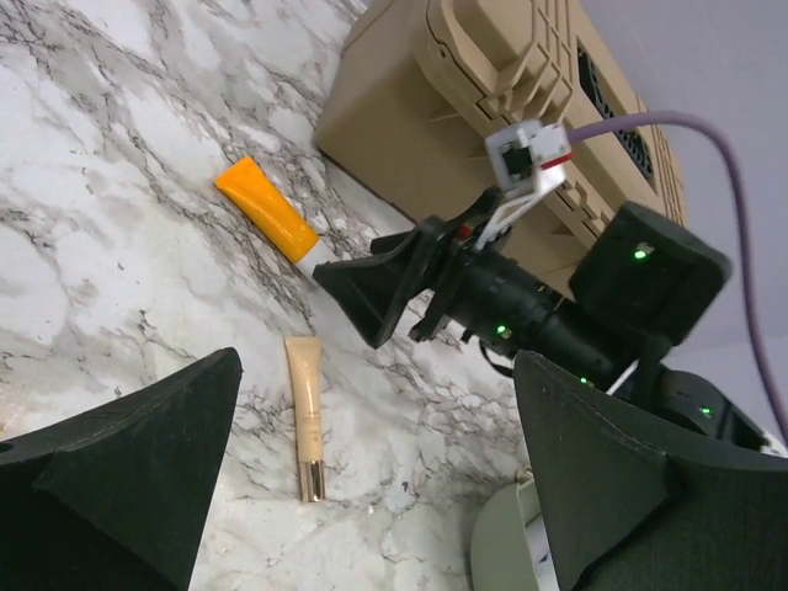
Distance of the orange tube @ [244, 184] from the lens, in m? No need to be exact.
0.39 metres
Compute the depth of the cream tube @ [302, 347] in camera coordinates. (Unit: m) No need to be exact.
0.39 metres
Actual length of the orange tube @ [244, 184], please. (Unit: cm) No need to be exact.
9 centimetres
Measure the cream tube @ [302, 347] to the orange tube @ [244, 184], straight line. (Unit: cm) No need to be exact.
14 centimetres
